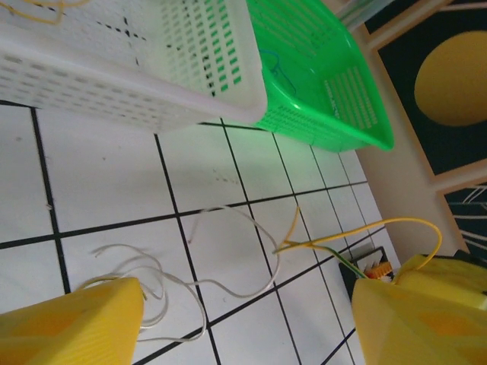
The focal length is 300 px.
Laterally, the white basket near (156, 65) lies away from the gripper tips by 9.3 cm to the left.
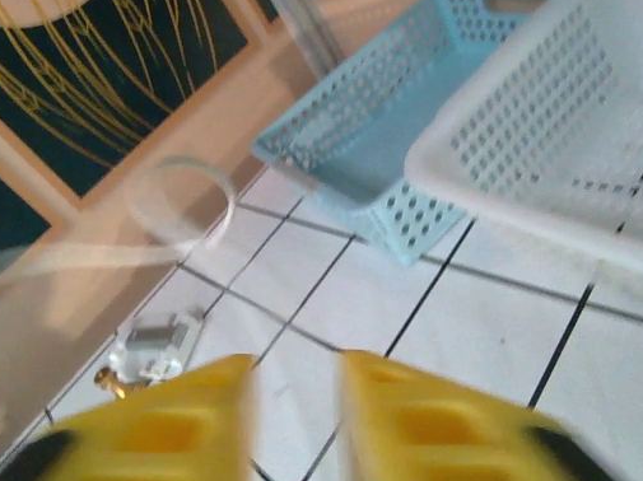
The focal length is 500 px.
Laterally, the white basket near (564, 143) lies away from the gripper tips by 21.3 cm to the right.
